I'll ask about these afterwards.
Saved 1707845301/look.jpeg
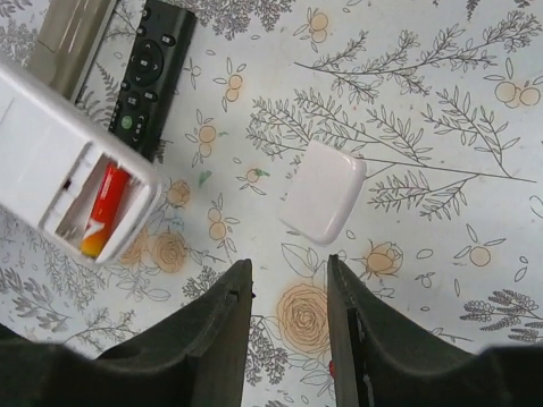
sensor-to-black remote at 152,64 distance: 28.6 centimetres
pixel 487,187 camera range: 20.3 centimetres
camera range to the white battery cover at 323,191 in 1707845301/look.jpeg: 23.8 centimetres
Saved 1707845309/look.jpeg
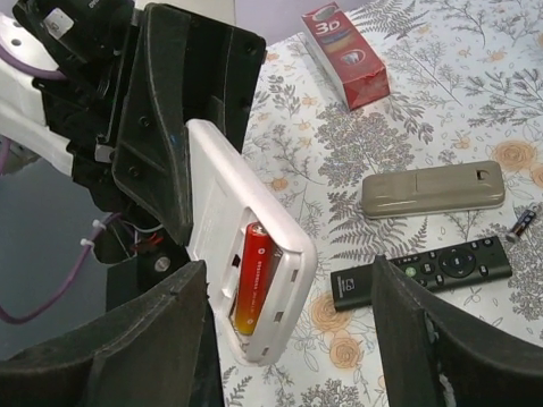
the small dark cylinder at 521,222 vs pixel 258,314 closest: pixel 258,314
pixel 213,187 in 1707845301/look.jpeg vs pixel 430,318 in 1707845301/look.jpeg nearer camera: pixel 430,318 in 1707845301/look.jpeg
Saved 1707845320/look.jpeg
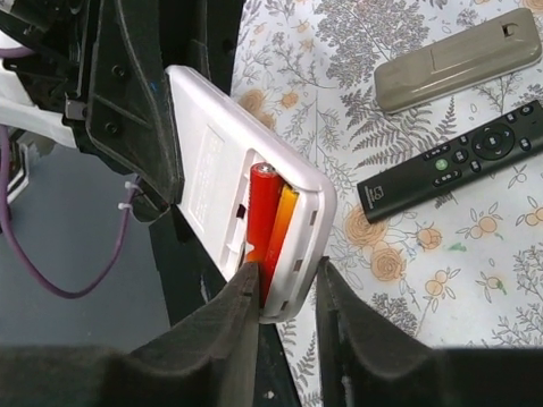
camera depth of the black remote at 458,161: 33.2 centimetres
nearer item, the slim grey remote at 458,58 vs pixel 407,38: the slim grey remote at 458,58
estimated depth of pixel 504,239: 30.8 centimetres
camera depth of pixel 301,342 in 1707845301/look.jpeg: 25.0 centimetres
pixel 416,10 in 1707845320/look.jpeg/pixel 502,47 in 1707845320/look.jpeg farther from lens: pixel 416,10 in 1707845320/look.jpeg
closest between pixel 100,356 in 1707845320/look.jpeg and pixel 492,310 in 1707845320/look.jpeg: pixel 100,356 in 1707845320/look.jpeg
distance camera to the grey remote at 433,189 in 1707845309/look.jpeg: 41.4 centimetres
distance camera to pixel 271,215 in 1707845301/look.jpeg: 26.0 centimetres
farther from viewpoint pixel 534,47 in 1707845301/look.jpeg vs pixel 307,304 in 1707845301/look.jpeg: pixel 307,304 in 1707845301/look.jpeg
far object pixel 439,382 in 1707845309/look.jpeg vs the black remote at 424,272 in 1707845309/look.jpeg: the black remote at 424,272 in 1707845309/look.jpeg
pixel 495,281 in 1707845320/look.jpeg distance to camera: 30.3 centimetres
